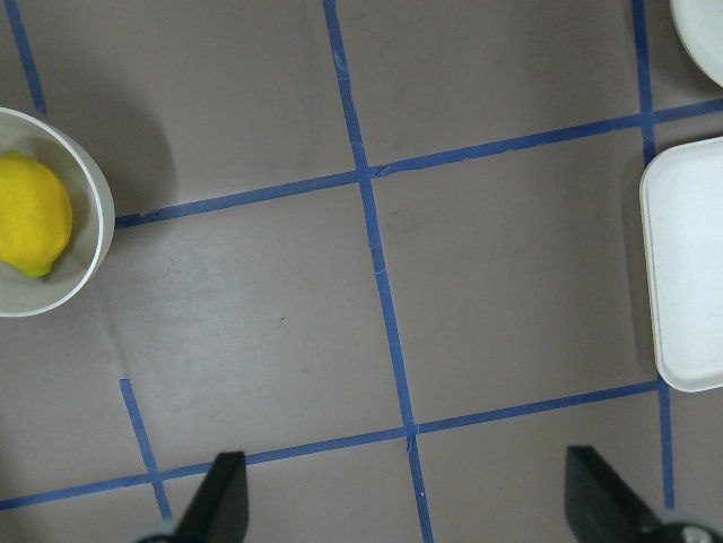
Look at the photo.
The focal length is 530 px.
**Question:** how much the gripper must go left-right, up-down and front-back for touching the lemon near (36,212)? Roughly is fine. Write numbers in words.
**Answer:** Left by twenty-six centimetres; up by eight centimetres; forward by twenty-four centimetres.

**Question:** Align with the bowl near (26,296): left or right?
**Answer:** Left.

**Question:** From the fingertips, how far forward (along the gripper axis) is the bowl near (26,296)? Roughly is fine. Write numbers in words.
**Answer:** Twenty-five centimetres.

